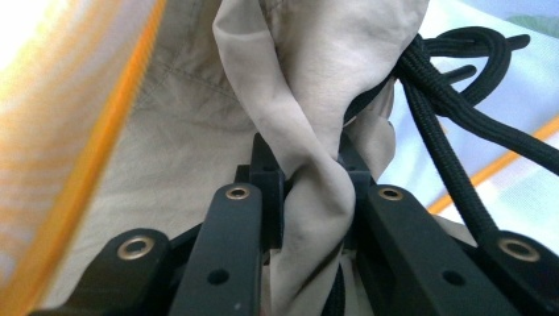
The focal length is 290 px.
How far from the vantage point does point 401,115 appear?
17.7 centimetres

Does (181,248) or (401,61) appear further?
(401,61)

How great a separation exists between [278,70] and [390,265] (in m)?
0.06

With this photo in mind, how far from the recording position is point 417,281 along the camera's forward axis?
50 mm

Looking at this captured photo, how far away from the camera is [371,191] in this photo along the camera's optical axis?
0.08 metres

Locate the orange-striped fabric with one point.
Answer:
[79, 132]

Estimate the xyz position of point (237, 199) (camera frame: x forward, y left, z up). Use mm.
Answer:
(74, 11, -11)

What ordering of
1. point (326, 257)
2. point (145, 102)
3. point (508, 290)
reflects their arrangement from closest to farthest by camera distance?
point (508, 290) → point (326, 257) → point (145, 102)

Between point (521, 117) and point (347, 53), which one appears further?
point (521, 117)

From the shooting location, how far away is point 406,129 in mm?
175

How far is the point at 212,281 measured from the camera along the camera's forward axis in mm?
53

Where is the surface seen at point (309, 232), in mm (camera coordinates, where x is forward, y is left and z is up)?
(78, -8, -20)

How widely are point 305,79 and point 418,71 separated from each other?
0.130 feet

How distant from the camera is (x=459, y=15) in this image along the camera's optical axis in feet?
0.70

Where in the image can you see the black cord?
[439,145]

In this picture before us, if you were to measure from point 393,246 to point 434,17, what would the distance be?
0.21m

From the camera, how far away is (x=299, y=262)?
80 millimetres

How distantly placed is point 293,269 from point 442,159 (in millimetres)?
57

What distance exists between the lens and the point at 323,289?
82mm
